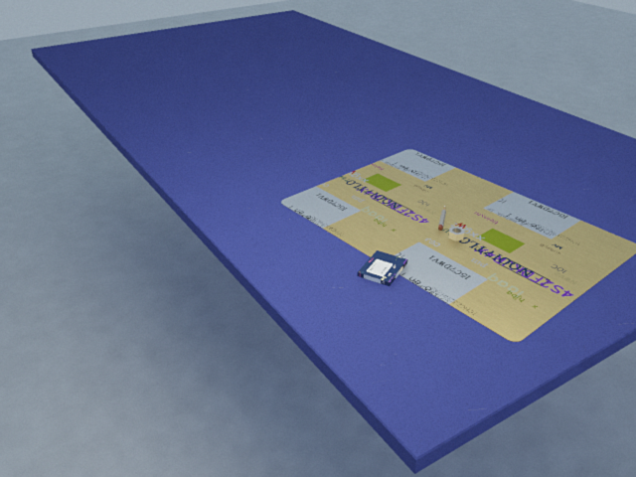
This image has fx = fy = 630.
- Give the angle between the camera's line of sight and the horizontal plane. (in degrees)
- roughly 33°
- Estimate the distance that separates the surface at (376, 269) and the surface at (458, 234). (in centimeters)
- roughly 18.5 centimetres
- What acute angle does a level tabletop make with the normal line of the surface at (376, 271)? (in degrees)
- roughly 89°
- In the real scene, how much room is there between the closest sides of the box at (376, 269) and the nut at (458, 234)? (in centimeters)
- roughly 11.5 centimetres
